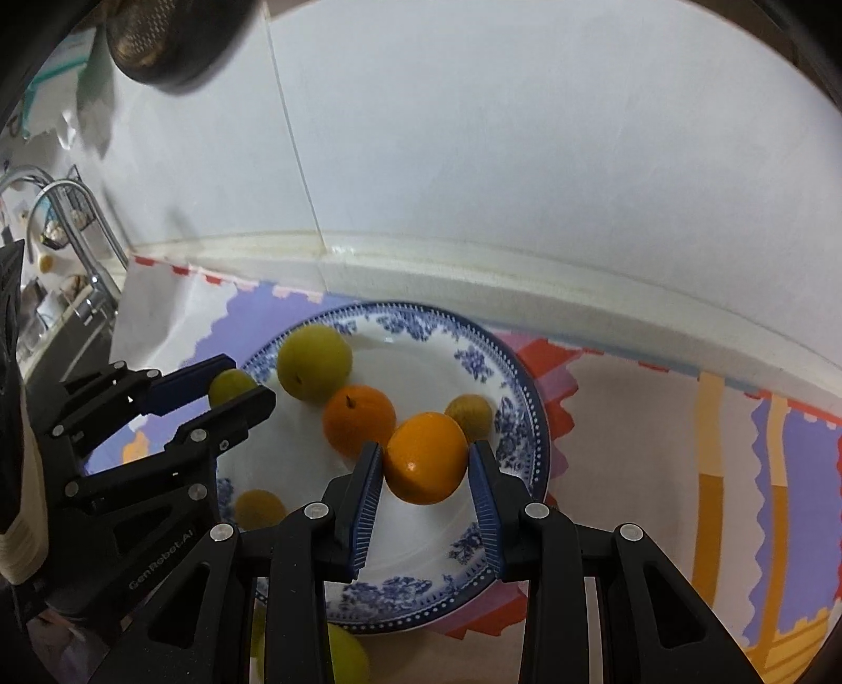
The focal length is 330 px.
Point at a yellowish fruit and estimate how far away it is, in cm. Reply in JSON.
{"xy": [258, 508], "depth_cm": 14.0}
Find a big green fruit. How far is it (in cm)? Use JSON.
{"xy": [314, 363], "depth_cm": 18.1}
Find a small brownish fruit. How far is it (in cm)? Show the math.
Position in the image: (470, 416)
Endpoints: (458, 396), (489, 435)
Apparent size = sqrt((489 - 458)^2 + (435 - 396)^2) = 50 px
Actual size: about 2.8 cm
Distance = focal length * actual size / apparent size = 330 * 2.8 / 50 = 18.5 cm
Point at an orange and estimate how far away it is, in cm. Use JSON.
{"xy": [427, 458], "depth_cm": 10.5}
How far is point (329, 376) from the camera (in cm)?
18.5
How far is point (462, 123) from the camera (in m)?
0.142
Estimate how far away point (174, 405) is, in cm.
12.7
